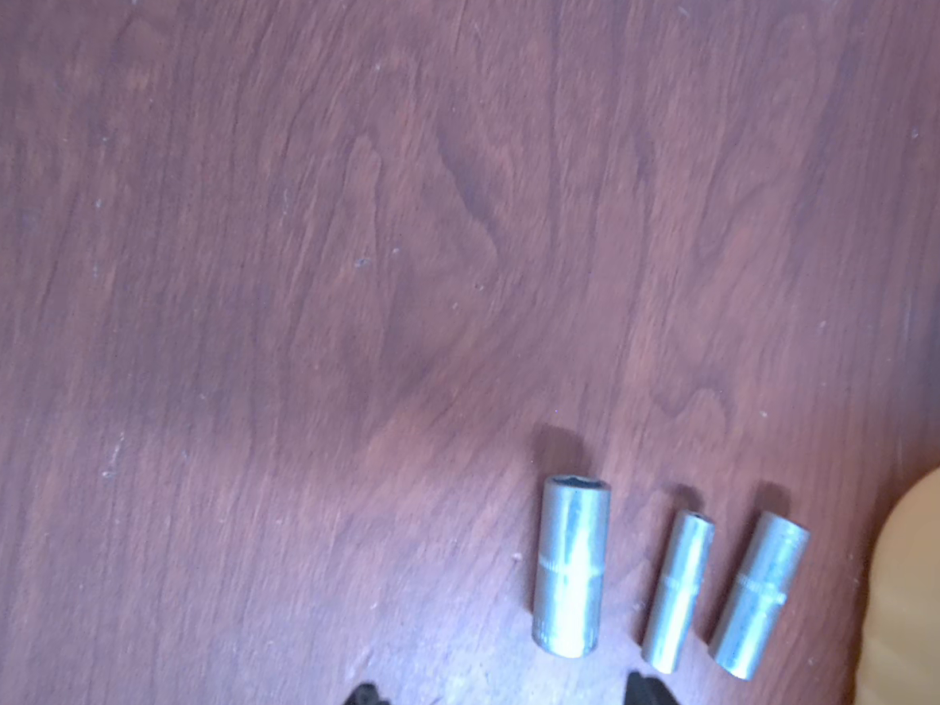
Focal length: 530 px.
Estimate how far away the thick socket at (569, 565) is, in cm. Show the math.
Actual size ~ 1.9 cm
Endpoints: (537, 563), (603, 569)
Size in the image = sqrt((603 - 537)**2 + (569 - 563)**2) = 66 px
Depth = focal length * actual size / size in the image = 530 * 1.9 / 66 = 15.3 cm
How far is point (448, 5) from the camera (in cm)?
15.6
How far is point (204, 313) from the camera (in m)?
0.153
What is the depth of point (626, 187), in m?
0.166
